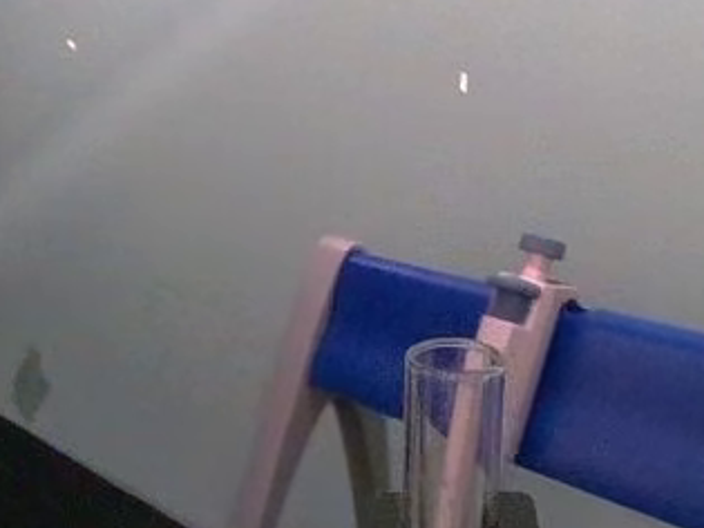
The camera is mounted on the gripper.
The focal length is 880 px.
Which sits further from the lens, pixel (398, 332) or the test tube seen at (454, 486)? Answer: pixel (398, 332)
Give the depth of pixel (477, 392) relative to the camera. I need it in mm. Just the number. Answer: 140
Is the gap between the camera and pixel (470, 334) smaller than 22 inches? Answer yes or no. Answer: Yes
